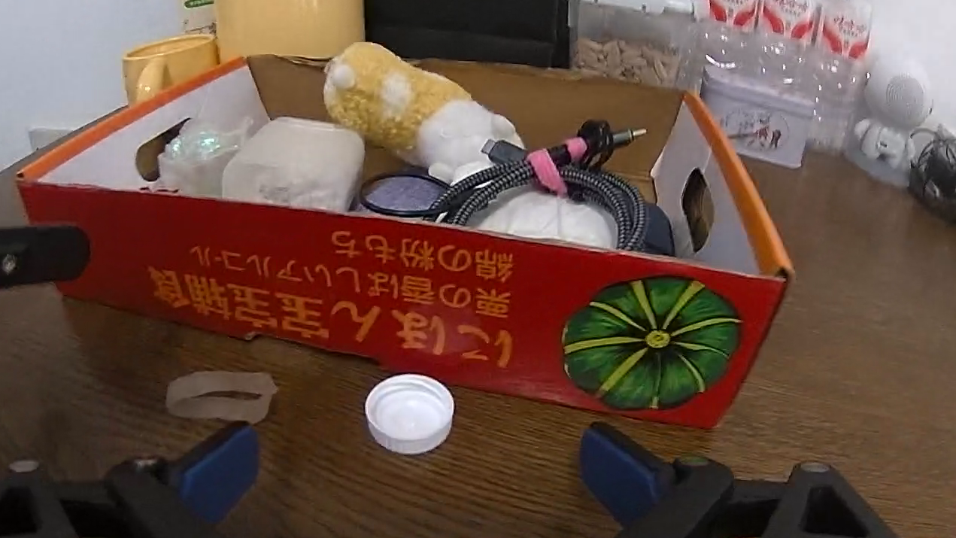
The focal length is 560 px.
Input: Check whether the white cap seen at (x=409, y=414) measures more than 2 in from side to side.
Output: No.
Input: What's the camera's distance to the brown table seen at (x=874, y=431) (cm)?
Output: Roughly 17.8 cm.
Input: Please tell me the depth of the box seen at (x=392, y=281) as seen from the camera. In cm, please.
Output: Roughly 18.4 cm.
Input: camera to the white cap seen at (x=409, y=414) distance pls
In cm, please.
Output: Roughly 18.6 cm.
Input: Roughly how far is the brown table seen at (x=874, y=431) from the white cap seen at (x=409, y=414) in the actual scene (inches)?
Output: Roughly 7.9 in.
